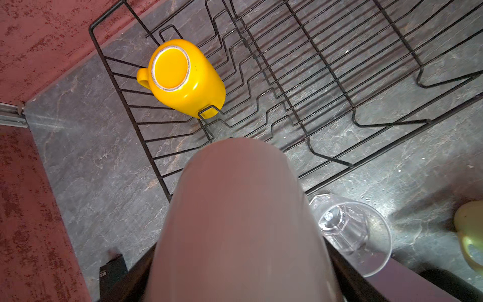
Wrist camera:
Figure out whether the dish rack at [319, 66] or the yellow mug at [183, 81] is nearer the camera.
the yellow mug

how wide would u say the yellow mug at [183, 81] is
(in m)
around 0.074 meters

